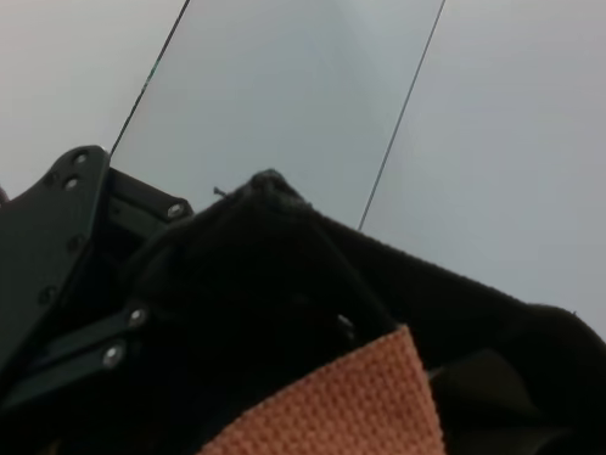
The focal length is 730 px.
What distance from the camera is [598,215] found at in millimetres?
611

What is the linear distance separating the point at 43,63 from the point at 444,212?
0.49 m

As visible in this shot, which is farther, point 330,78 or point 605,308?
point 330,78

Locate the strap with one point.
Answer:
(329, 431)

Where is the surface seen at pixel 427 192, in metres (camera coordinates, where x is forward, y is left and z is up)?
(0.698, -0.119, 0.033)

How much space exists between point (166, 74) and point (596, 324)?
62.6 centimetres

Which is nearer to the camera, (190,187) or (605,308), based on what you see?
(605,308)

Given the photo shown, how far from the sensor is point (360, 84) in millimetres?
798

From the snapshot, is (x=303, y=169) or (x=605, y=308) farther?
(x=303, y=169)

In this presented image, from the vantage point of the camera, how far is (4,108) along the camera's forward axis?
0.81 m

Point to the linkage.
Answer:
(13, 296)

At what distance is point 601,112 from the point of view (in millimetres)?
651

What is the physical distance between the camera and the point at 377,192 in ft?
2.38

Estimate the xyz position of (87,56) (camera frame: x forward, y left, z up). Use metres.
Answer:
(0.894, 0.260, 0.207)

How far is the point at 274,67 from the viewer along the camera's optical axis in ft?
2.87

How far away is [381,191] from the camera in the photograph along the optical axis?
723 millimetres

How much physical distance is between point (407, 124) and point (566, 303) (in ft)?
0.81

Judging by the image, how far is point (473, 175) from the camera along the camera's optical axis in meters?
0.68

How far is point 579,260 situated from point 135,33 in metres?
0.63
